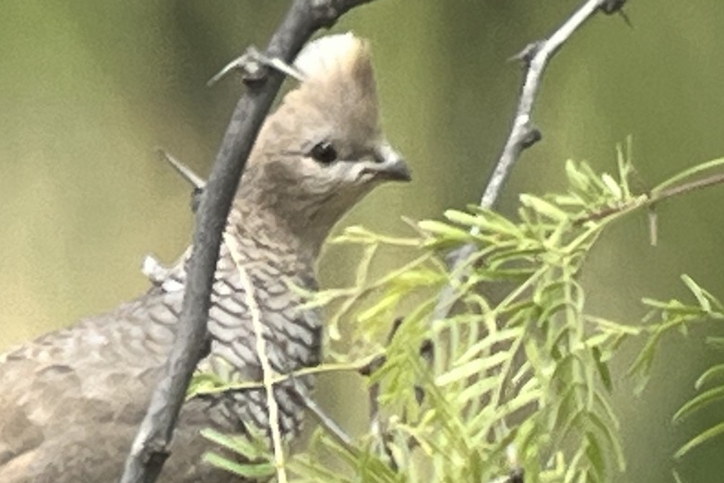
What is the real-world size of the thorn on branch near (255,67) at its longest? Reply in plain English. Along its longest axis, the thorn on branch near (255,67) measures 29 millimetres.
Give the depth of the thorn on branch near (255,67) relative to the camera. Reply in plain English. From the viewpoint of this photo, the thorn on branch near (255,67) is 723 millimetres away.
